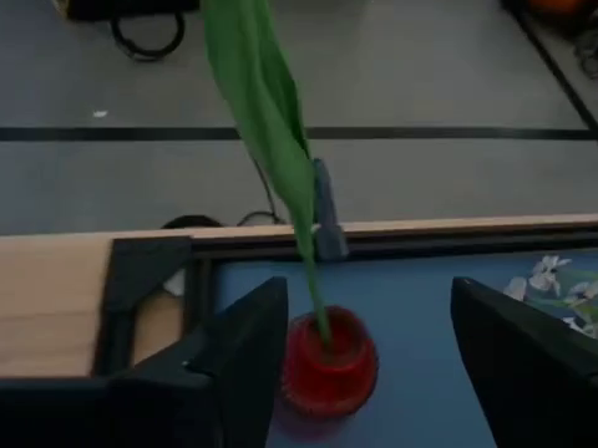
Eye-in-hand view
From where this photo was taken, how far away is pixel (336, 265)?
~0.34 m

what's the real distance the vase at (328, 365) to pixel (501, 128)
~1.99 m

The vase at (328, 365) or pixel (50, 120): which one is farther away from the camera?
Pixel (50, 120)

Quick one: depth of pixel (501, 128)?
~1.86 m

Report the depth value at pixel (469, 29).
~2.38 m

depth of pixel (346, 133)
~1.79 m

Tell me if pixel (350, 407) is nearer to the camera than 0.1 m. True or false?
False

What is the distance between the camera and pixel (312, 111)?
~1.86 m

